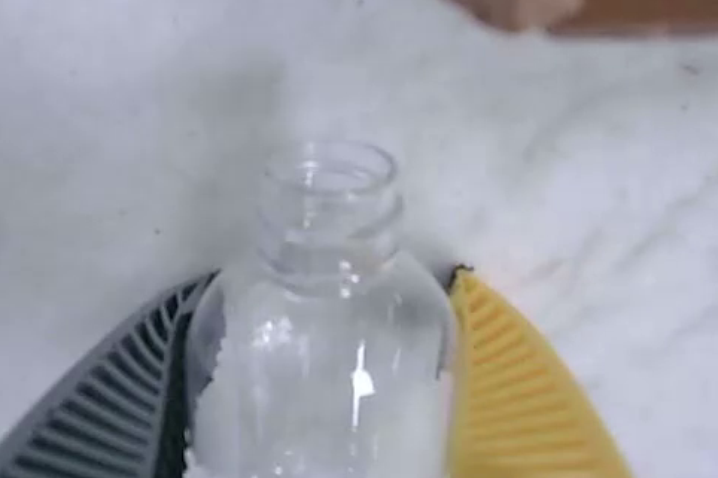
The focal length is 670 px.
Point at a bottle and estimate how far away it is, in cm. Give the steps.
Position in the image: (319, 355)
Endpoints: (188, 345), (453, 340)
Size in pixels = sqrt((453 - 188)**2 + (345 - 340)**2) = 265 px
True size ~ 5.1 cm
Distance = focal length * true size / size in pixels = 670 * 5.1 / 265 = 12.9 cm
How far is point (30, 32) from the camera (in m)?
0.106
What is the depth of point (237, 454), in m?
0.123
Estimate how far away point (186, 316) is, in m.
0.131
